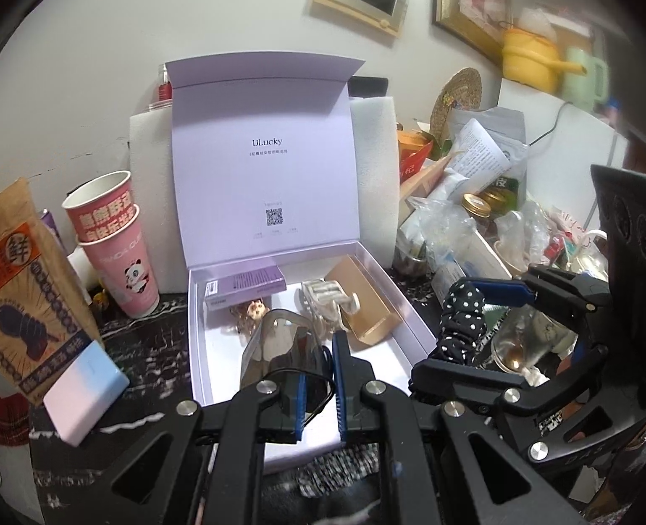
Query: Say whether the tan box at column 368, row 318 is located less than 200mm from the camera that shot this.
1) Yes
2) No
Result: 2
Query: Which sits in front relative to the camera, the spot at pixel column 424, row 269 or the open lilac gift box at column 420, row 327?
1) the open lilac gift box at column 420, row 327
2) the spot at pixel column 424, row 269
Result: 1
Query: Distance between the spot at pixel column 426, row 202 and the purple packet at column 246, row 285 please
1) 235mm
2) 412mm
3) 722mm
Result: 1
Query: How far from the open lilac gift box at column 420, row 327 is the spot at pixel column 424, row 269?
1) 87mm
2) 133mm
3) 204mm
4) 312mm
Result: 2
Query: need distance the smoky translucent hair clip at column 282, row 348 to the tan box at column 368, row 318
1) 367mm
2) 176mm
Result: 2
